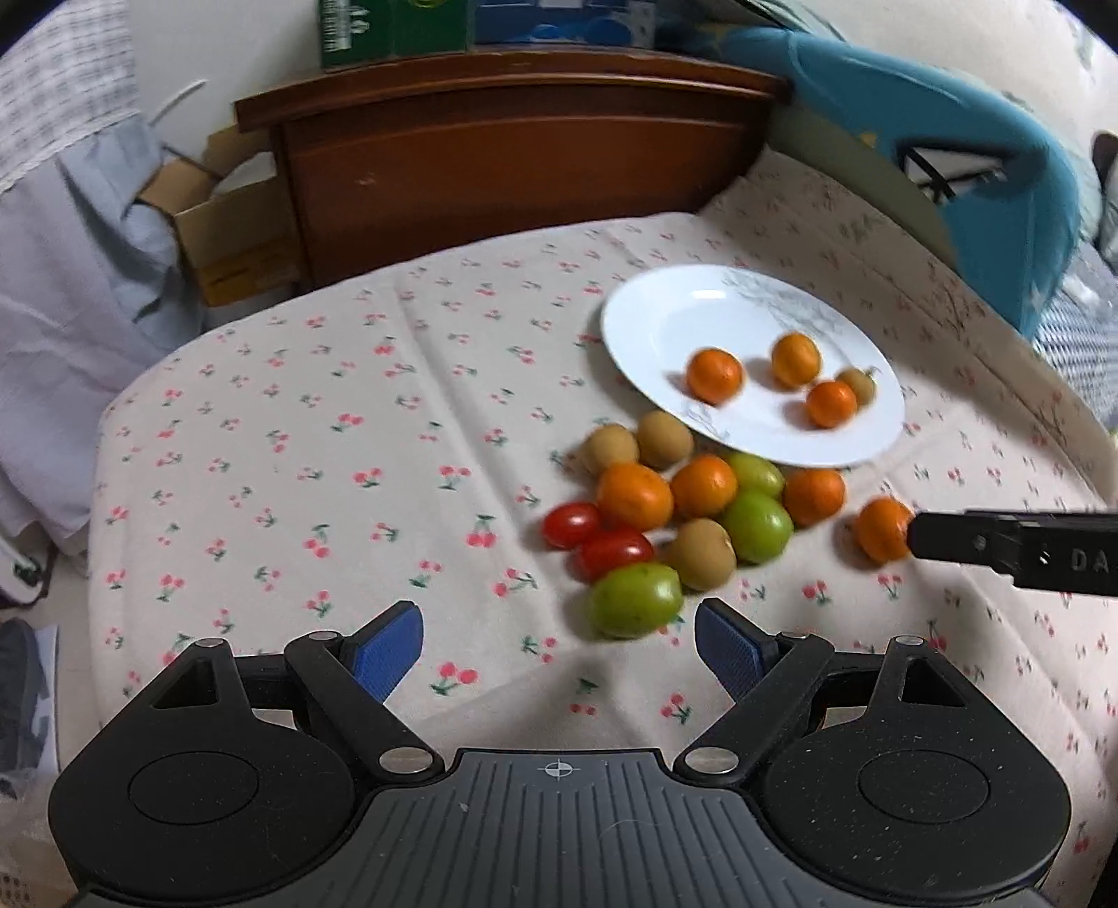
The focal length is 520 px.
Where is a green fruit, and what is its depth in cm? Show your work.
Position in the image: (634, 601)
Edges: (588, 612), (681, 589)
Apparent size = √((681 - 588)² + (612 - 589)²) = 96 px
True size ≈ 3.6 cm
Distance from the camera = focal length × true size / apparent size = 520 × 3.6 / 96 = 19.5 cm
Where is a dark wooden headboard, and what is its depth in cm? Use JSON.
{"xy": [504, 161], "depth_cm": 38.0}
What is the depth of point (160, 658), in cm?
17.2
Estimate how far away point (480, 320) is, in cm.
32.7
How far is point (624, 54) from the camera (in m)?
0.314
